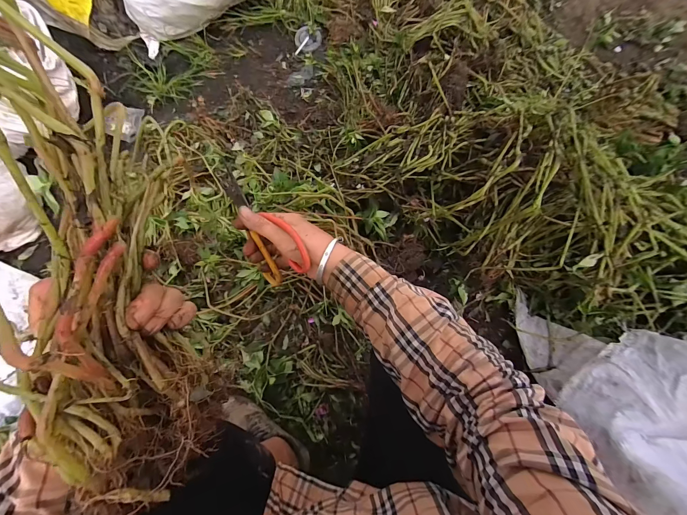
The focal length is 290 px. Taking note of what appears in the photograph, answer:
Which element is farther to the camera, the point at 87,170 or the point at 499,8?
the point at 499,8

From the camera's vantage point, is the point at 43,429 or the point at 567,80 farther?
the point at 567,80

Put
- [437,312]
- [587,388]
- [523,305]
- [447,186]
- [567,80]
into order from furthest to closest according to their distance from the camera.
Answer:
[567,80] → [447,186] → [523,305] → [587,388] → [437,312]

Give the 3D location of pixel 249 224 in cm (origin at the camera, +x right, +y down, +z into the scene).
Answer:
(-10.5, -3.7, 32.3)

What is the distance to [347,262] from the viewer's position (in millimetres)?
320

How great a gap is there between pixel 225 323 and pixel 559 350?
0.76 metres

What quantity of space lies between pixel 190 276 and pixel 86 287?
0.61 m

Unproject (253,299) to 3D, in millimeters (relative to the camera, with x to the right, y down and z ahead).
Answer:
(-232, 108, 745)

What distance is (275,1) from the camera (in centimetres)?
115.0

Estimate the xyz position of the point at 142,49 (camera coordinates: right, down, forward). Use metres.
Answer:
(-0.728, -0.751, 1.044)

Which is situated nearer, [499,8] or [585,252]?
[585,252]

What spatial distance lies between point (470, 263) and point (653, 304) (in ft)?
1.23

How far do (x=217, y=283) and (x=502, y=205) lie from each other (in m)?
0.72

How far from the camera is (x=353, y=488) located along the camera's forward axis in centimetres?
34.7

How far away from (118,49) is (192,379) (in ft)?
4.41

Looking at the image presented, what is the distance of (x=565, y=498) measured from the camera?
17.9cm

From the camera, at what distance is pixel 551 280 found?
0.61 m

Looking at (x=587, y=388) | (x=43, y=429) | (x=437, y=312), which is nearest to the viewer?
(x=43, y=429)

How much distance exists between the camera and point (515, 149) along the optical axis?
0.50 metres

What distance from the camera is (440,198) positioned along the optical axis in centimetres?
77.8

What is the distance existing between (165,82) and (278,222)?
106.8 centimetres

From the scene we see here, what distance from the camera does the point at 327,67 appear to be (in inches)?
38.63

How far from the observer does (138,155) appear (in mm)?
930
